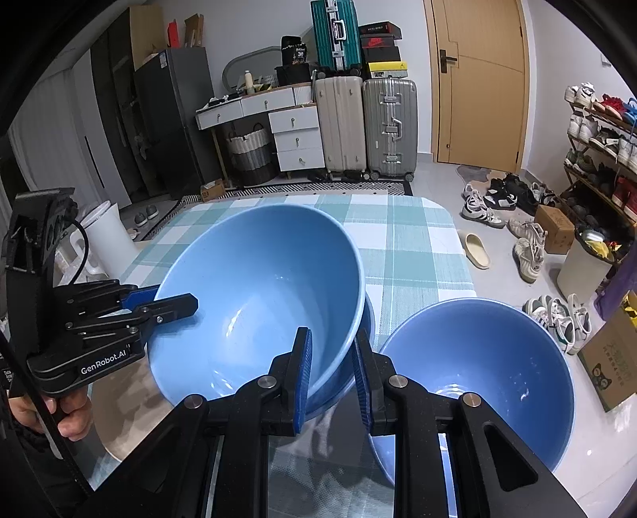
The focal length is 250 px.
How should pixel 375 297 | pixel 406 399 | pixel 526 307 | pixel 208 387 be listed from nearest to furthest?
pixel 406 399 < pixel 208 387 < pixel 375 297 < pixel 526 307

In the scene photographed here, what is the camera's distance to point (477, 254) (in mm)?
1065

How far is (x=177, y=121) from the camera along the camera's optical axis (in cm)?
157.8

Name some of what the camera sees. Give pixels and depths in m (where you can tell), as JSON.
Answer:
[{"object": "cream suitcase", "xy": [342, 123], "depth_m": 1.573}, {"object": "teal suitcase", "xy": [334, 36]}, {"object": "tan wooden door", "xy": [477, 83]}, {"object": "silver ribbed suitcase", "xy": [390, 127], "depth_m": 1.513}]

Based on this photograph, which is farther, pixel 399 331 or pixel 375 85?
pixel 375 85

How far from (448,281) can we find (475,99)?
2.40m

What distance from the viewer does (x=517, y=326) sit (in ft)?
0.60

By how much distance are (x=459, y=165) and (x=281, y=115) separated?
177.3 cm

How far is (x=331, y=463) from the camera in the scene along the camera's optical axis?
19.3 cm

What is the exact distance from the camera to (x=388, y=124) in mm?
1498

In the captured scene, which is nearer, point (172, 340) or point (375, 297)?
point (172, 340)

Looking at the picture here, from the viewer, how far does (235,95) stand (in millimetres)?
1559

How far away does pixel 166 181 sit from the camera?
2.11m

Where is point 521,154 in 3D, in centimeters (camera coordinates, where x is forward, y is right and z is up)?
(177.3, 207.7, 130.1)

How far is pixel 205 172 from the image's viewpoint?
2015mm

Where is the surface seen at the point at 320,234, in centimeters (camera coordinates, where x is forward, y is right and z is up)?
(19.5, -0.8, 3.3)

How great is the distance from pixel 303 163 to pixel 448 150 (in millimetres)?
1469

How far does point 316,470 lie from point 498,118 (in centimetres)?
282.4
